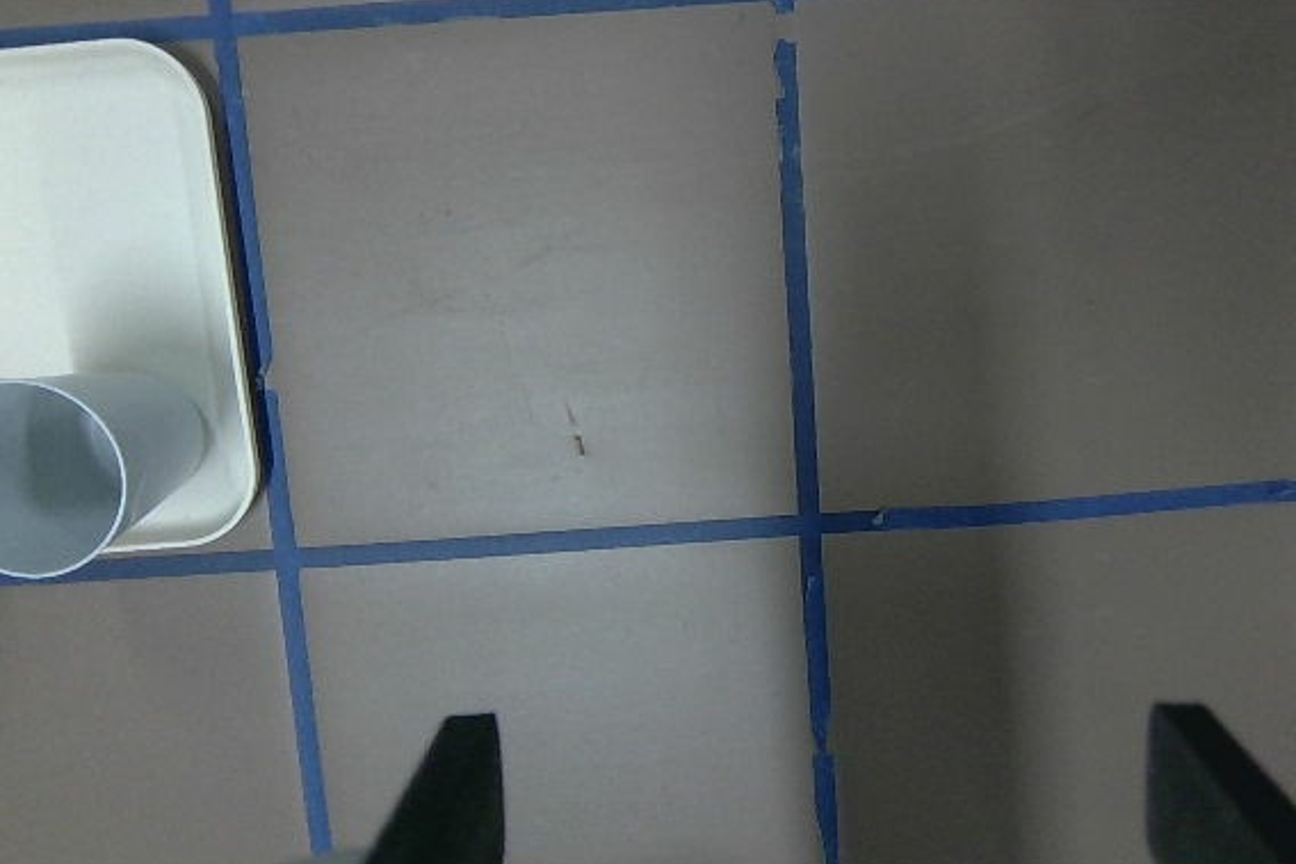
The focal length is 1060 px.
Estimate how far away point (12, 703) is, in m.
0.50
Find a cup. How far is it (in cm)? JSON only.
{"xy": [94, 479], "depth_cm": 46.3}
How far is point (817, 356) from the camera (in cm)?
47.8
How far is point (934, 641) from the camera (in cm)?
49.7
